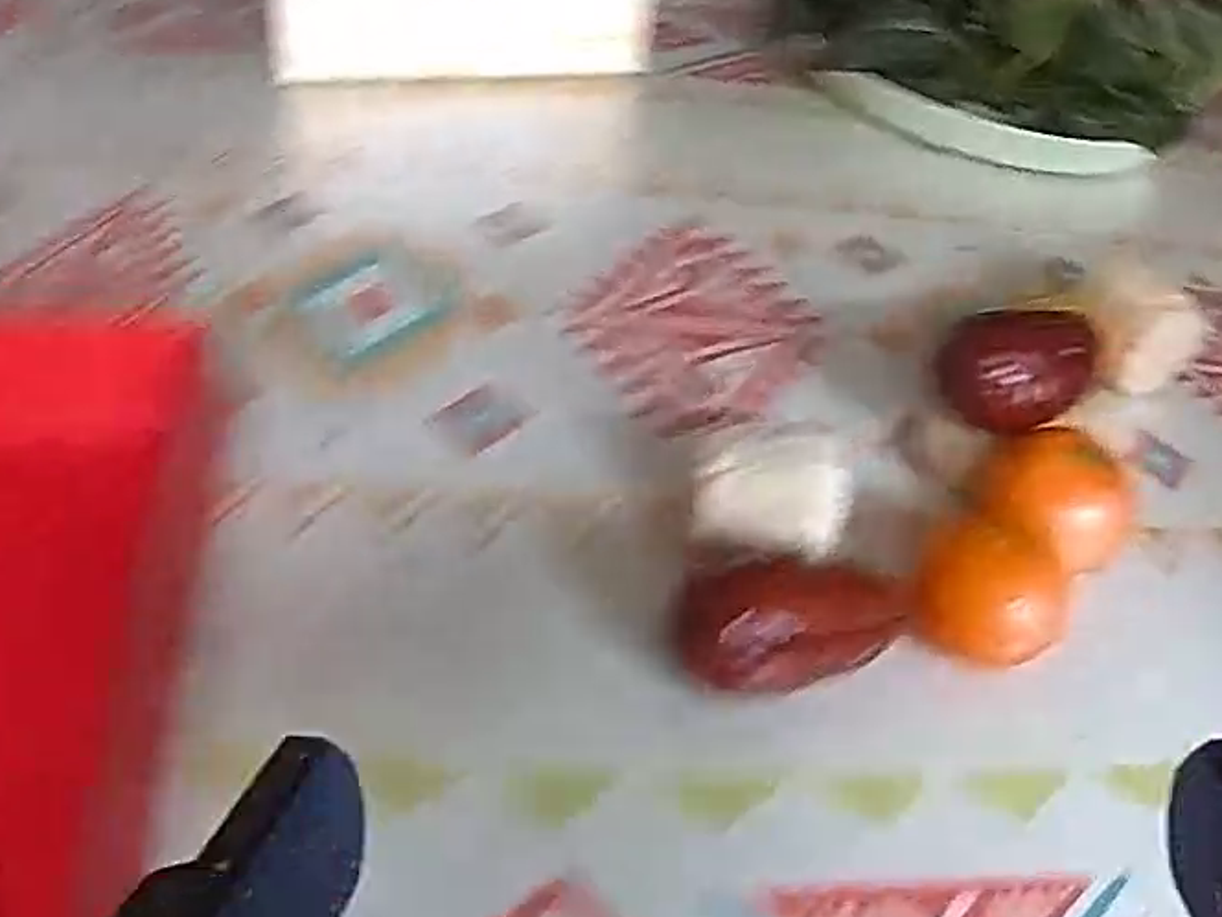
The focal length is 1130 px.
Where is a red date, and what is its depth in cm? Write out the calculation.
Pixel: (781, 623)
Opposite edges: (790, 555), (790, 693)
Span in pixels = 693 - 555 = 138 px
True span: about 2.7 cm
Depth = focal length * true span / span in pixels = 1130 * 2.7 / 138 = 22.1 cm
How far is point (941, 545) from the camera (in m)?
0.237
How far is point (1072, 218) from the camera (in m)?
0.406
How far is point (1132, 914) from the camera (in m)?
0.202
